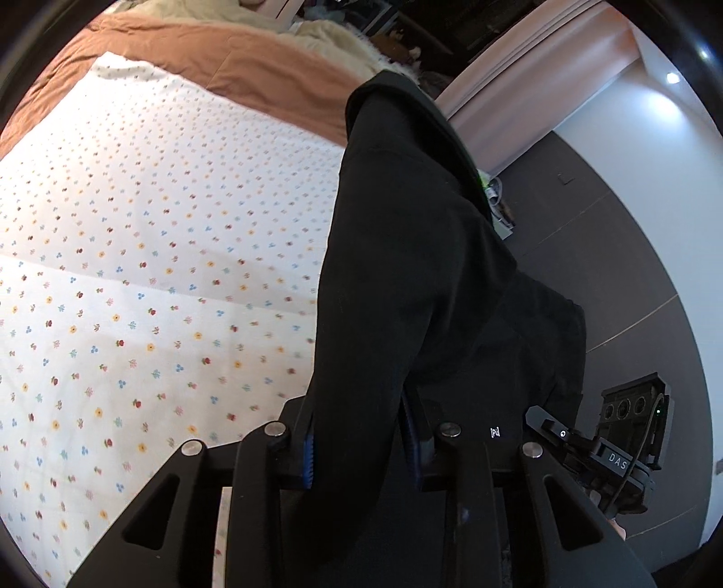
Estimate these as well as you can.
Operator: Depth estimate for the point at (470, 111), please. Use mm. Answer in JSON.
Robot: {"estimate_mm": 1133}
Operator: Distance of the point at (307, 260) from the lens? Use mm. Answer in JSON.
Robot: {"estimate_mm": 328}
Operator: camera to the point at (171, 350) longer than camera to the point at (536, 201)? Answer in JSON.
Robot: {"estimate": false}
